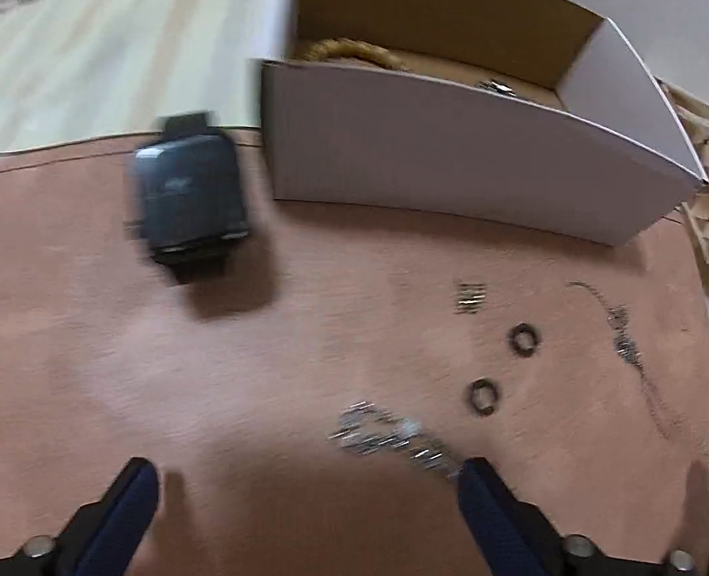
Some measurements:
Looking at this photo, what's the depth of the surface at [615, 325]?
0.167 meters
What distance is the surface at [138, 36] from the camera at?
0.186 meters
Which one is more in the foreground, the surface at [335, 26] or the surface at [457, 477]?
the surface at [457, 477]
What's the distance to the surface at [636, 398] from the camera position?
0.157 meters
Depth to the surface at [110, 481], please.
0.109 meters
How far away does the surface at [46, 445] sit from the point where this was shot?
0.107 meters
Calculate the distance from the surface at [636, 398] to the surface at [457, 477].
0.104 meters
